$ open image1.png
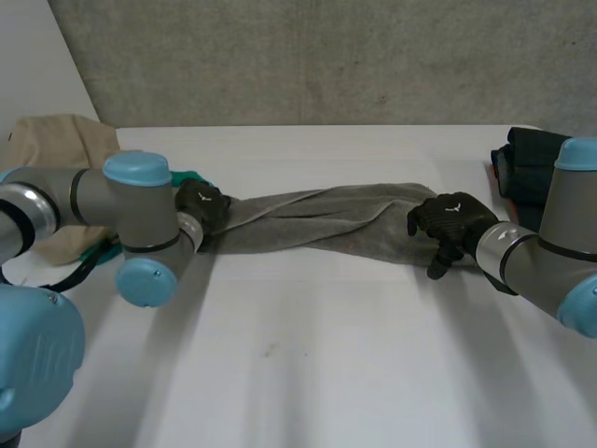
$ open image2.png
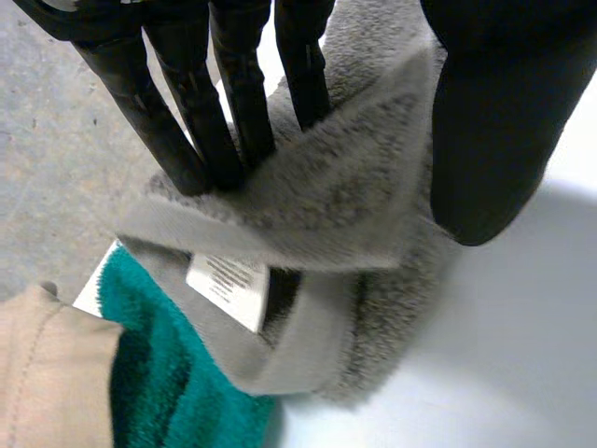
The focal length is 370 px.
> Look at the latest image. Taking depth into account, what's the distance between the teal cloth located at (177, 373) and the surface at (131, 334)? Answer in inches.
1.4
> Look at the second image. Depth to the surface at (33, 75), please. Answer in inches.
17.1
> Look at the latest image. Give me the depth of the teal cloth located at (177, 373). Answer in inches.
6.4
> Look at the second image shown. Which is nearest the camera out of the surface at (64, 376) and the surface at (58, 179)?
surface at (64, 376)
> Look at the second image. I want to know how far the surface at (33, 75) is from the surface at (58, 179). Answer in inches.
5.0
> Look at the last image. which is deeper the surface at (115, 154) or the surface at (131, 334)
surface at (115, 154)
